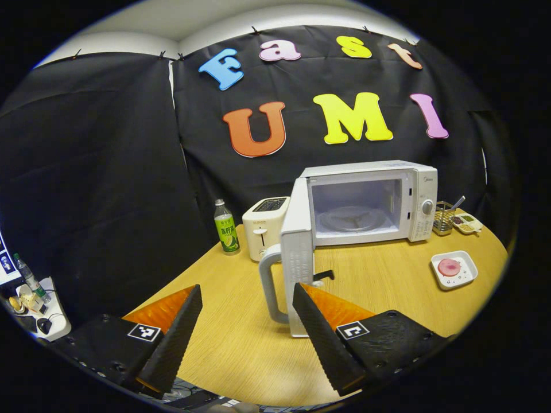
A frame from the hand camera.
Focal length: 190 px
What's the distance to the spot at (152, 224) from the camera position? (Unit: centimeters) Maybe 68.1 cm.
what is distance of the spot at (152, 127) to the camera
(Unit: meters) It's 0.627 m away.
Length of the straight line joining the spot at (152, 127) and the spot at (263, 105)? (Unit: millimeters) Just about 531 mm.
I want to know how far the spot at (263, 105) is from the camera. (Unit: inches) That's 28.7 in.
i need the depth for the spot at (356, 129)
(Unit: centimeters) I'd say 69.4 cm.
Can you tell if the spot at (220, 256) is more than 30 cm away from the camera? Yep.
